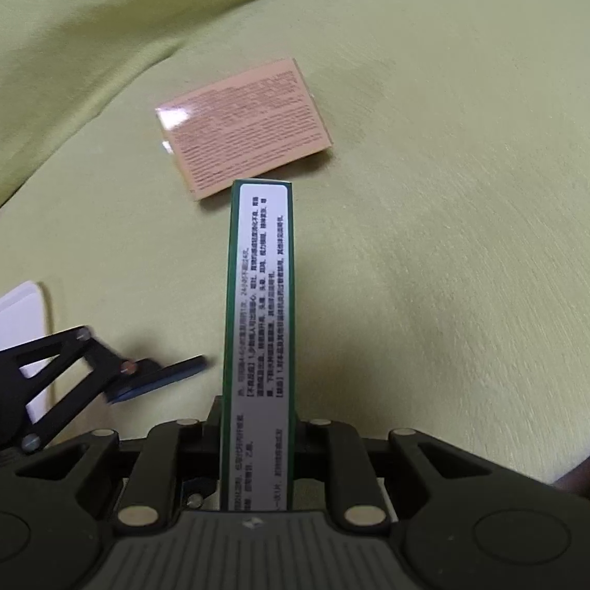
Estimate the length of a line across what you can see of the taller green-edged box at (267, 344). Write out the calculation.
True size: about 1.7 cm
Edges: (225, 344), (293, 345)
Size in the image = sqrt((293 - 225)^2 + (345 - 344)^2) = 68 px
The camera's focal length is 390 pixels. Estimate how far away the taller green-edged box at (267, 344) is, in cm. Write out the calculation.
Distance from the camera = focal length * true size / size in the image = 390 * 1.7 / 68 = 9.8 cm
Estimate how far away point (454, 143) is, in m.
0.219
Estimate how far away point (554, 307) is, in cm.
16.0
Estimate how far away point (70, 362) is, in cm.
17.3
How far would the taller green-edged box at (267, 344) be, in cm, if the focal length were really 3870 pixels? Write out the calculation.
Distance from the camera = focal length * true size / size in the image = 3870 * 1.7 / 68 = 96.8 cm
